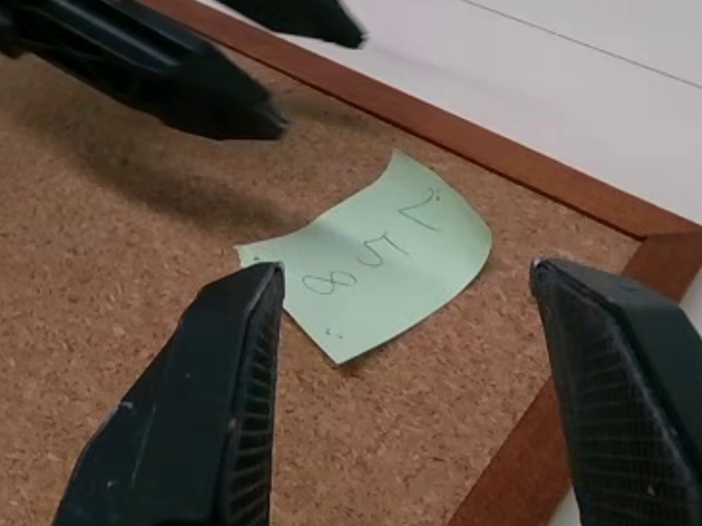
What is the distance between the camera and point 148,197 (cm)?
24.4cm
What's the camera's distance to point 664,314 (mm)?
78mm
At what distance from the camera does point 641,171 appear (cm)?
28.1cm
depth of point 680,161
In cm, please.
28.5cm
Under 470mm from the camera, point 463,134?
yes
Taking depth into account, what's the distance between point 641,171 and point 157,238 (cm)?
17.6cm
